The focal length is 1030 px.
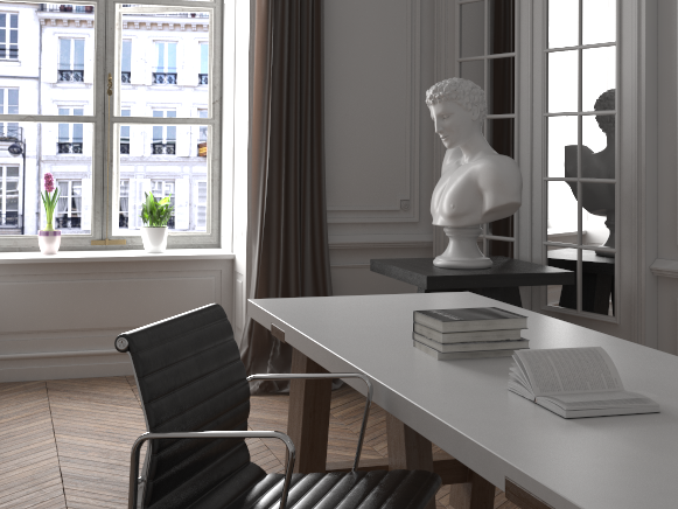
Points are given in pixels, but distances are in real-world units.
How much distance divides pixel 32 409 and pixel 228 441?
3086mm

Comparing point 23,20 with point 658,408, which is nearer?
point 658,408

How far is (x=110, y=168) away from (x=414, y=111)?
6.16ft

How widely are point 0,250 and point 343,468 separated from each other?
3273mm

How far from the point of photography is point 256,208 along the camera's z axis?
576cm

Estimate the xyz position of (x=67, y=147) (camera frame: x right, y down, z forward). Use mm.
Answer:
(-2372, -929, 8941)

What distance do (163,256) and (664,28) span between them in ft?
9.98

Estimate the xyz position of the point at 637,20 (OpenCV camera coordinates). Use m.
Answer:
(1.40, -1.09, 4.76)

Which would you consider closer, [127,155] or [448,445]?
[448,445]

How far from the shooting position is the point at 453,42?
19.4ft

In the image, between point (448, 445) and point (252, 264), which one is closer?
point (448, 445)

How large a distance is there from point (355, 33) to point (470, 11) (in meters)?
0.69

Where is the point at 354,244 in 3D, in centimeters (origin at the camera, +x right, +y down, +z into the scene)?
(9, -6, 603)

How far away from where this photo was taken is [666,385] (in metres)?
2.52

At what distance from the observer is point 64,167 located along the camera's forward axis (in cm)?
895

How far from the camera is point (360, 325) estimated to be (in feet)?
11.0

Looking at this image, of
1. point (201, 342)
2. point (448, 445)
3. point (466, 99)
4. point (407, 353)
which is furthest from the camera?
point (466, 99)

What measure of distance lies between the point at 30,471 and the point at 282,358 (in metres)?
1.79

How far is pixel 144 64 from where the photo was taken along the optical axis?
9.05 metres

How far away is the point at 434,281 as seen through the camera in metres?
4.68

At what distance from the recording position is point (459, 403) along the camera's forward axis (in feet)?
7.64

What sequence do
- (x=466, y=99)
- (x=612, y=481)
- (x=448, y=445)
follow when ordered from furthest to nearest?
1. (x=466, y=99)
2. (x=448, y=445)
3. (x=612, y=481)

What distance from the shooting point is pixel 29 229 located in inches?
350
